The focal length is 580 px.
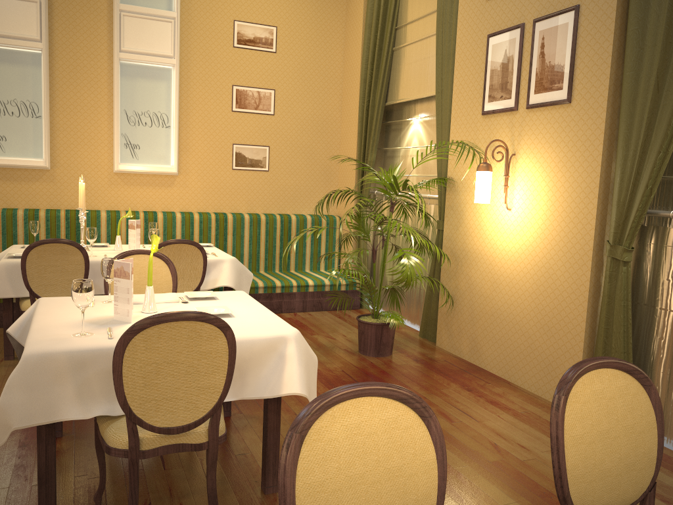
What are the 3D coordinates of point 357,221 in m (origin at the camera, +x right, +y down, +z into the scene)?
(0.18, -0.26, 4.87)

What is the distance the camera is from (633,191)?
11.3 ft

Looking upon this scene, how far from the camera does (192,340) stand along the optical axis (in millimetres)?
2104

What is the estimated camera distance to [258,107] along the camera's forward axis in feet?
22.1

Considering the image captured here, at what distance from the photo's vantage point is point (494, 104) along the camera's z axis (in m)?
4.50

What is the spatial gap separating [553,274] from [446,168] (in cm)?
157

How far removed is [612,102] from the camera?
11.7 feet

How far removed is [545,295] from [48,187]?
193 inches

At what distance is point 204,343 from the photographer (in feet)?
6.98

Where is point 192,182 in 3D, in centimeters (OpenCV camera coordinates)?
(-162, -78, 653)

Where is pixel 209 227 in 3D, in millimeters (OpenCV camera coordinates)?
(-1409, -282, 6491)

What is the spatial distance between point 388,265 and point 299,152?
1.77 m

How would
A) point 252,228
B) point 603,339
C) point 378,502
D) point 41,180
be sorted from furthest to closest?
point 252,228, point 41,180, point 603,339, point 378,502

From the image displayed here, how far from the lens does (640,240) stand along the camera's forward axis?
355cm

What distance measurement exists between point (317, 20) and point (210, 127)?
181 centimetres

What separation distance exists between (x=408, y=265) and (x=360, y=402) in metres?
3.28

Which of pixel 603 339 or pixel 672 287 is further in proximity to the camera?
pixel 603 339

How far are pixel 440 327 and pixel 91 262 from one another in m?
2.97

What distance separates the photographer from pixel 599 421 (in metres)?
1.64

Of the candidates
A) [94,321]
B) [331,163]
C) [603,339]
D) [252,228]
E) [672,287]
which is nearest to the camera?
[94,321]

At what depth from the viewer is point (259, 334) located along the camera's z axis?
254cm

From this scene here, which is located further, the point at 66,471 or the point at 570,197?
the point at 570,197

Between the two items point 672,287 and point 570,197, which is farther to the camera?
point 570,197
